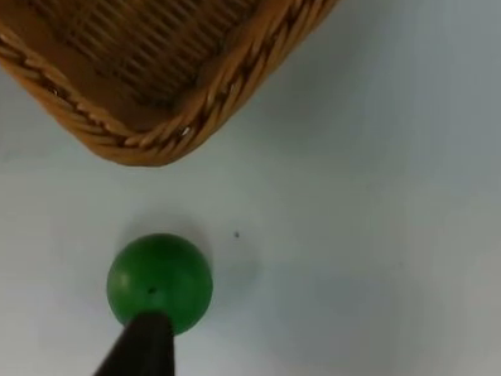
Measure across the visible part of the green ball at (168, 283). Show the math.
Actual size ≈ 4.2 cm
Edge pixels: (109, 273), (212, 291)
Size in pixels = √((212 − 109)² + (291 − 273)²) = 105 px
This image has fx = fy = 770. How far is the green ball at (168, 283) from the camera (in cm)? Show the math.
Distance = focal length × actual size ÷ size in pixels = 770 × 4.2 ÷ 105 = 30.8 cm
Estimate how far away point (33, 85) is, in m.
0.290
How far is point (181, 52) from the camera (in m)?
0.344
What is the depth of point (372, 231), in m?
0.340
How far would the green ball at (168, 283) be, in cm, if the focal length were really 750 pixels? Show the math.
Distance = focal length × actual size ÷ size in pixels = 750 × 4.2 ÷ 105 = 30.0 cm
